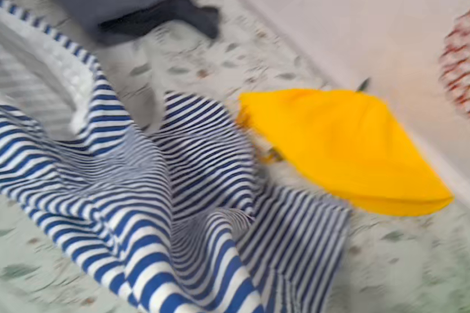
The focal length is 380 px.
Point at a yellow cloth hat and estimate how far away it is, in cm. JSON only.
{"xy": [336, 132], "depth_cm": 54.3}
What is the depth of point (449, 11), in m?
0.494
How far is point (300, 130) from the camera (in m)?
0.525
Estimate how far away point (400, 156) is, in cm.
56.1
